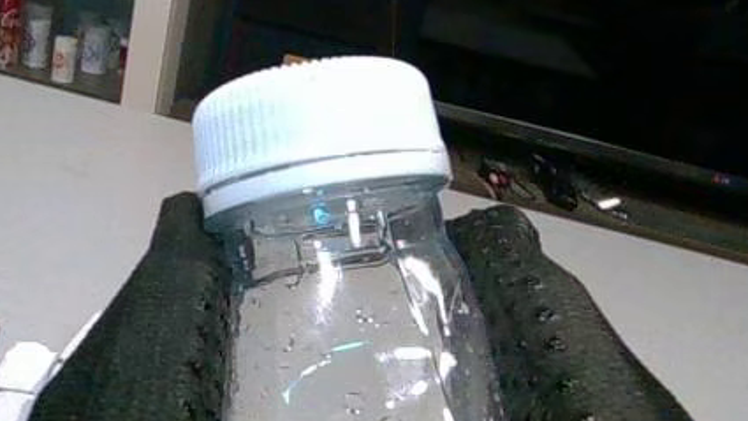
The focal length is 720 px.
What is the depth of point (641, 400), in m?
0.063
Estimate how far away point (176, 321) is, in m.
0.072
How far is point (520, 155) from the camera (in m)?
1.184
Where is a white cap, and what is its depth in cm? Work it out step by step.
Location: (342, 120)
Edges: (195, 148), (434, 112)
Span in the image = sqrt((434 - 195)^2 + (148 - 112)^2) = 242 px
True span: about 3.0 cm
Distance = focal length * true span / span in the image = 720 * 3.0 / 242 = 8.9 cm
